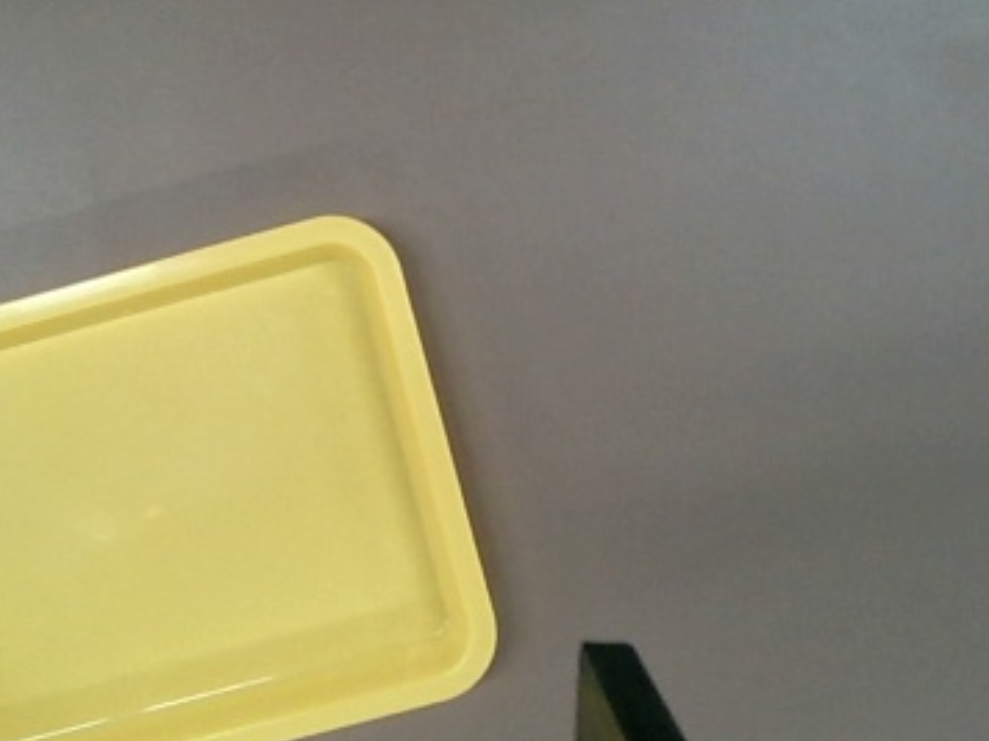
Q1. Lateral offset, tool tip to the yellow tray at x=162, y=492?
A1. left 8.7 cm

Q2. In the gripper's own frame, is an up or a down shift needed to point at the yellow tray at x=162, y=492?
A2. down

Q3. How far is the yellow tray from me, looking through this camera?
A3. 59.6 cm

